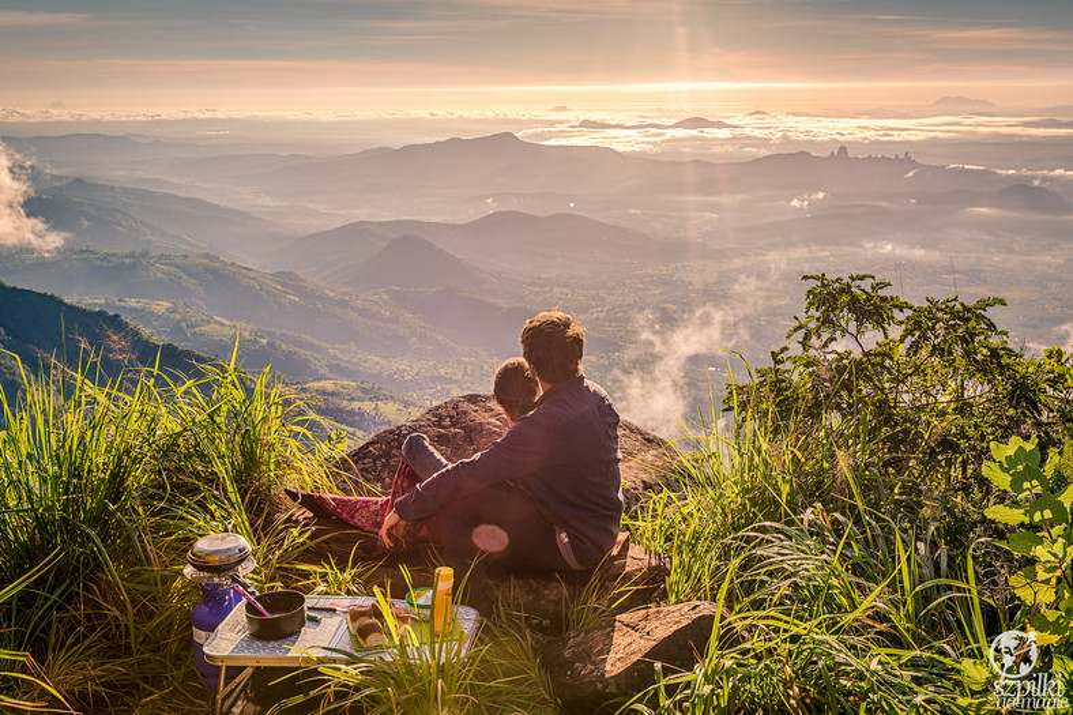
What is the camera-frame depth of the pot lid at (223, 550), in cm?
325.6
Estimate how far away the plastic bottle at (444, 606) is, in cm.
293.4
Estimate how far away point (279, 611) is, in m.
3.11
